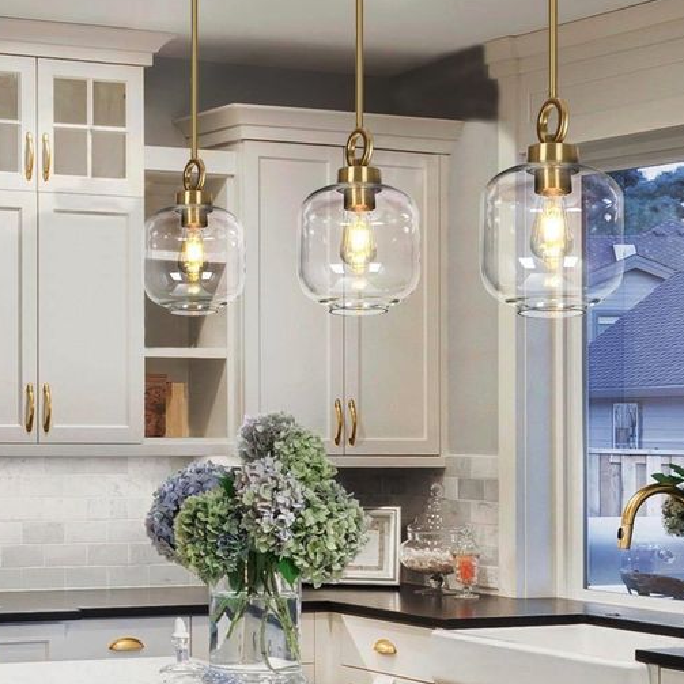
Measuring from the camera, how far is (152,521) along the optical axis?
2.78 metres

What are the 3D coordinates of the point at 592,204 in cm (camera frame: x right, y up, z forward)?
(36, 20, 228)

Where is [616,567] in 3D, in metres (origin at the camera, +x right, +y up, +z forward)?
(0.86, -0.71, 5.04)

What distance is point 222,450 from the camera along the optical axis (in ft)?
17.3

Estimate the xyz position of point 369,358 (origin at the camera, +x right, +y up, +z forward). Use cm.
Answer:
(9, -5, 543)

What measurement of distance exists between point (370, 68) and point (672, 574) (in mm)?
2081

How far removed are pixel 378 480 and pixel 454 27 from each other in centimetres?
173

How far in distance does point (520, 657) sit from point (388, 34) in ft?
6.73

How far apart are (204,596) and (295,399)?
704 mm

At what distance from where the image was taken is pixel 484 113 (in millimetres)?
5373

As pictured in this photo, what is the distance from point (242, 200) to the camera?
5.28m

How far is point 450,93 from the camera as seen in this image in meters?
5.54

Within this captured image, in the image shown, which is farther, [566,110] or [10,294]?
[10,294]

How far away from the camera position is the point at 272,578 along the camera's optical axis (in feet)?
8.77

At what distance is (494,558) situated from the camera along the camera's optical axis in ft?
17.2

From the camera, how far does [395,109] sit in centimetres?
583

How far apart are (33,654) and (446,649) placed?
1.21 metres

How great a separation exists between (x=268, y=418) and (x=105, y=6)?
8.17ft

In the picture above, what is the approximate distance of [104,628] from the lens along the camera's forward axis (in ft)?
15.8

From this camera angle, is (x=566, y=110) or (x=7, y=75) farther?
(x=7, y=75)
